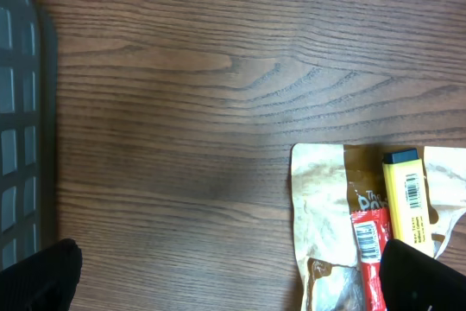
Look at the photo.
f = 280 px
The straight-line distance between the gripper tips and the small barcode at (412,178) is 6.9 inches.
